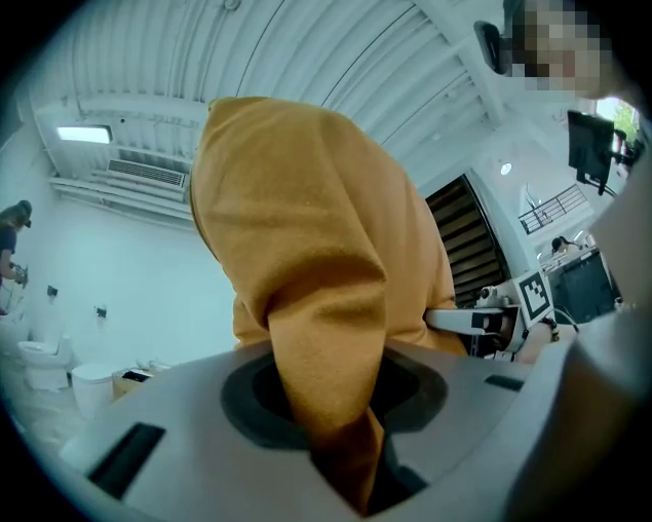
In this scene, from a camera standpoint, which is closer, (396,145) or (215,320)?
(396,145)

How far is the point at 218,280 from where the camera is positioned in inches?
74.21

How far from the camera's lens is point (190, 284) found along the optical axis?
5.418 ft

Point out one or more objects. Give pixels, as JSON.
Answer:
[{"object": "orange pillow", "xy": [316, 305]}]

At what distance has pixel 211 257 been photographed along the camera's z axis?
1937mm

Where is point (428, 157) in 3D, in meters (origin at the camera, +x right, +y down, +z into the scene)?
(1.207, -1.219, 1.413)

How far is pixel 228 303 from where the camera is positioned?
6.064ft

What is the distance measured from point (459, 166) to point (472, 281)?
2.124 meters

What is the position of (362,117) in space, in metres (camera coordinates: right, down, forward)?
(0.339, -1.341, 1.110)

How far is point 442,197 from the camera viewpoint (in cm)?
166.9

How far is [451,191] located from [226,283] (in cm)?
324.8

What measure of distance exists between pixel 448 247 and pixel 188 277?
3848 mm

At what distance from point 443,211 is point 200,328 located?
11.717 ft

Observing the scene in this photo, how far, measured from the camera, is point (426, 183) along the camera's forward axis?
149.4cm

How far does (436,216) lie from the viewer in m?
1.906

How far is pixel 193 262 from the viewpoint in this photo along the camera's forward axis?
1.766 metres
